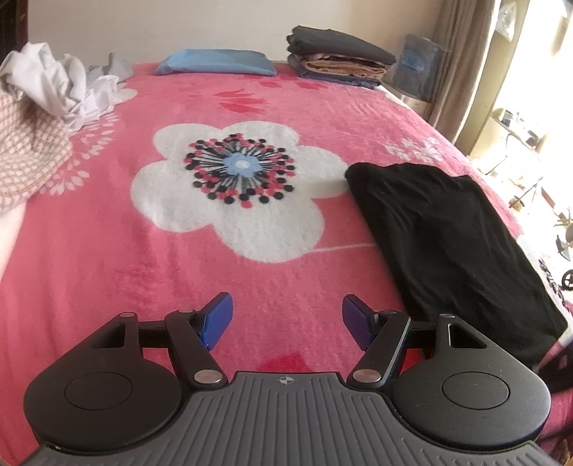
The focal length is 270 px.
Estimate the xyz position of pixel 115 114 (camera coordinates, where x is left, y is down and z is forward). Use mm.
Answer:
(278, -196, 336)

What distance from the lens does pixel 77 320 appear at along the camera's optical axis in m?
0.14

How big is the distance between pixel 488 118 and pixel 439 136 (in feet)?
4.56

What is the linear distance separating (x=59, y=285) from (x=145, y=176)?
0.470 feet

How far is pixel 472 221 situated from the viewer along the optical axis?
26.6 cm

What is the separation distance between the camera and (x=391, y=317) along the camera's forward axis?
0.311 feet

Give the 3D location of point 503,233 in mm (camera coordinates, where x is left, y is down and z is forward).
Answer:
(-277, -3, 261)

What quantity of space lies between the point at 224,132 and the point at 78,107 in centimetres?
22.8

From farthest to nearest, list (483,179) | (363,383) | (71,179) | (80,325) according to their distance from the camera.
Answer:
(483,179)
(71,179)
(80,325)
(363,383)

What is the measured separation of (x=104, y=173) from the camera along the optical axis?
0.786ft

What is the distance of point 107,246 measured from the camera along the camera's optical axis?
185 millimetres

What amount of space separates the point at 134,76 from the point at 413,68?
143.3 centimetres

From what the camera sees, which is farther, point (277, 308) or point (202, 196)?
point (202, 196)

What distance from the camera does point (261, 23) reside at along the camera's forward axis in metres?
1.10

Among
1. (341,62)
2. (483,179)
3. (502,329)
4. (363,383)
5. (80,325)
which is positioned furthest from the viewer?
(341,62)

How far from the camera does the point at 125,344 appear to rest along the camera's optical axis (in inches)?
2.71

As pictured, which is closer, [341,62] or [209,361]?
[209,361]

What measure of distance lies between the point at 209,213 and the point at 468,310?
9.79 inches

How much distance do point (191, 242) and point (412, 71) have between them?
5.254 ft

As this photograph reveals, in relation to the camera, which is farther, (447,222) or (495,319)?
(447,222)

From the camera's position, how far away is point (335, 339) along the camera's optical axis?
17.9 centimetres

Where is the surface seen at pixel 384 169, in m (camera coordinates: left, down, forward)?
(-0.111, -0.075, 0.285)

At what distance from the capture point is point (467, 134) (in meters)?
1.43
